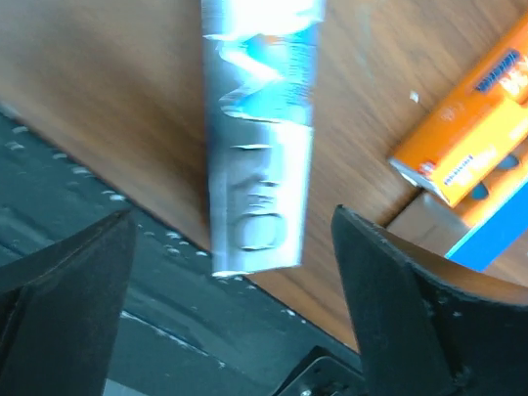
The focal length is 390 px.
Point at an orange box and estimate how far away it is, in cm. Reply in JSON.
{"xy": [494, 109], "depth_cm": 21.7}
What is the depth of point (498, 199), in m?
0.227
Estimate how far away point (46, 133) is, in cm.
19.5
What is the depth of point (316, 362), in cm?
30.5
